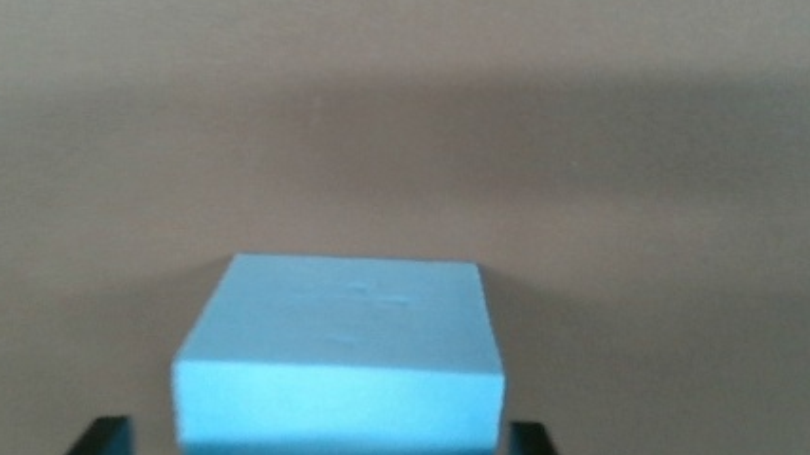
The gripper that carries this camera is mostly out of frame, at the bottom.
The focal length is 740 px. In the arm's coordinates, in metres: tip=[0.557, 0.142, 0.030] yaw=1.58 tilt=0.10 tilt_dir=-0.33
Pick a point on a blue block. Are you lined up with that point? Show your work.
Blue block: at (334, 376)
Where the gripper would land: (326, 446)
Gap right in the image ≈ 0.004 m
Gap up in the image ≈ 0.029 m
Image right, in the arm's axes = (cos(yaw), sin(yaw)) = (cos(1.58), sin(1.58)) = (-0.009, 1.000)
Image up, in the arm's axes = (-sin(yaw), cos(yaw)) = (-1.000, -0.009)
Move = gap right × image right + gap up × image up = 0.004 × (-0.009, 1.000) + 0.029 × (-1.000, -0.009) = (-0.029, 0.004) m
Target = tip + move = (0.557, 0.142) + (-0.029, 0.004) = (0.528, 0.146) m
Length of the move = √((-0.029)² + 0.004²) = 0.029 m
Lined up (within 0.02 m)? 0.029 ≥ 0.02, so no
